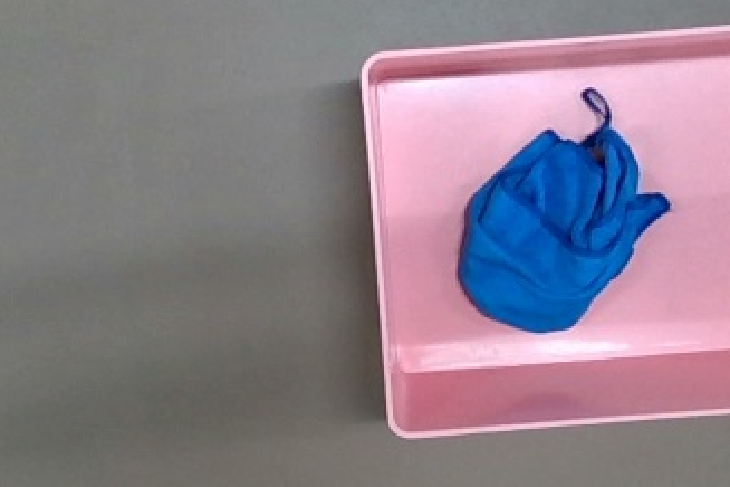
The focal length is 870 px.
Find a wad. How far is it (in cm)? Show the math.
Location: (554, 226)
Opposite edges: (477, 307), (631, 152)
Span in the image = √((631 - 477)² + (307 - 152)²) = 218 px
Real span ≈ 15.3 cm
Distance from the camera = focal length · real span / span in the image = 870 · 15.3 / 218 = 61.1 cm
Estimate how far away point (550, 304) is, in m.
0.614
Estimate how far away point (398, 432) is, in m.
0.553
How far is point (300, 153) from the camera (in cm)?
62.4
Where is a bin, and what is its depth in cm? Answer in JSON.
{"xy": [628, 398], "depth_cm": 57.4}
